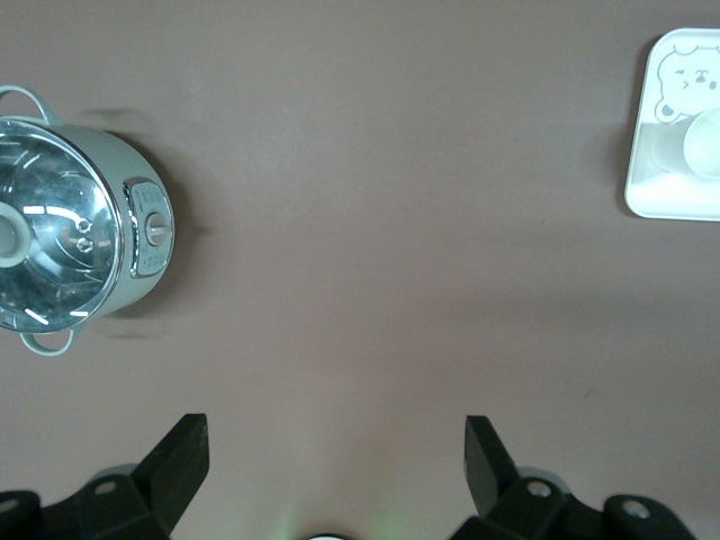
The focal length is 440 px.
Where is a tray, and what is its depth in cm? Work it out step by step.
Pixel: (664, 198)
Edge pixels: (672, 32), (672, 218)
Size in the image = 218 - 32 = 186 px
Real size ≈ 22.3 cm
Distance = focal length · real size / size in the image = 440 · 22.3 / 186 = 52.8 cm
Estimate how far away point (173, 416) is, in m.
0.675
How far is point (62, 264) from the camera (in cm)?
54.8
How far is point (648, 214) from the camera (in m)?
0.553
